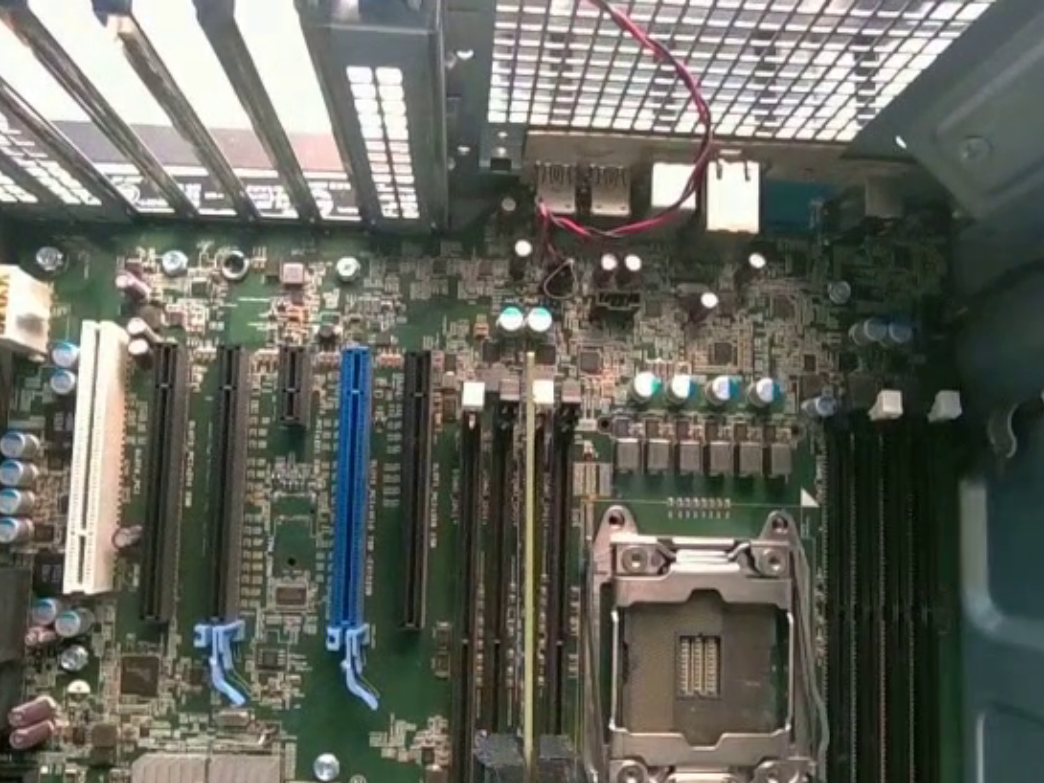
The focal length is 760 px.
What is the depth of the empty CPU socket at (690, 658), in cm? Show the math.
Actual size ≈ 6.1 cm
Opposite edges: (611, 660), (797, 657)
Size in the image = √((797 - 611)² + (660 - 657)²) = 186 px
Distance from the camera = focal length × actual size / size in the image = 760 × 6.1 / 186 = 24.9 cm
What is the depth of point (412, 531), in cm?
24.6
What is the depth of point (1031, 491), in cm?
23.3
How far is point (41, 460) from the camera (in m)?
0.248
